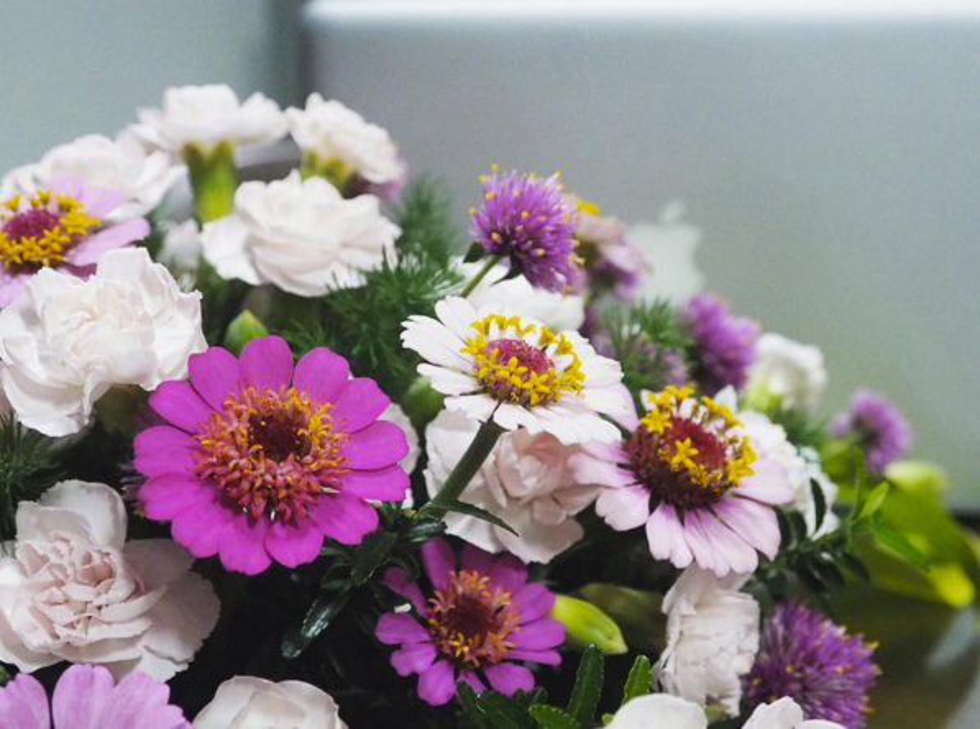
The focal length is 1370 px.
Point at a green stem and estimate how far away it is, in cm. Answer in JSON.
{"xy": [465, 468], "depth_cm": 28.4}
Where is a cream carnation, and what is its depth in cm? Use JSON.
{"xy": [299, 237], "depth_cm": 33.1}
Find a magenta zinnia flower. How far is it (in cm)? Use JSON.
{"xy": [270, 455], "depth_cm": 26.6}
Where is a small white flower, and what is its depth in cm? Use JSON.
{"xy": [517, 371], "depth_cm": 27.5}
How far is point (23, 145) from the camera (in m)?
0.402
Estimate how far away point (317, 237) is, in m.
0.334
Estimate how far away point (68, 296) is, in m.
0.282
